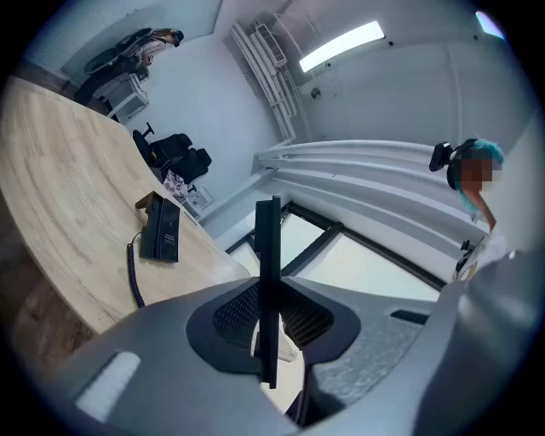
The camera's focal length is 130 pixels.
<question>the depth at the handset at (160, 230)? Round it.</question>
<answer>29 cm</answer>
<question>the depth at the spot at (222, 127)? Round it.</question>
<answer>213 cm</answer>
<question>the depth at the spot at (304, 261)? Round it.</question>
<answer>120 cm</answer>
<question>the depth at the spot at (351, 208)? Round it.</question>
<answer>114 cm</answer>
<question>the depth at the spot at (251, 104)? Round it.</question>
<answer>220 cm</answer>
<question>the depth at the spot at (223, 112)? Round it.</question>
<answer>202 cm</answer>
